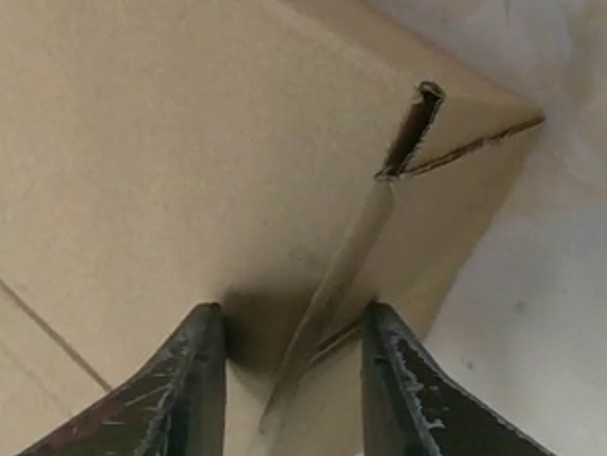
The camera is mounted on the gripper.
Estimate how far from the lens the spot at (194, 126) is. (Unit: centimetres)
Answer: 14.1
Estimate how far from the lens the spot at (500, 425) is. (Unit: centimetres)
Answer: 9.3
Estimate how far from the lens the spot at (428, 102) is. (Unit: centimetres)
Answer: 11.7
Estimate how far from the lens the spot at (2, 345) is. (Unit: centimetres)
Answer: 18.5
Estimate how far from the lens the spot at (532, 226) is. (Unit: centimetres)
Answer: 16.2
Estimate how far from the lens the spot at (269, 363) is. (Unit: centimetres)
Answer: 14.0
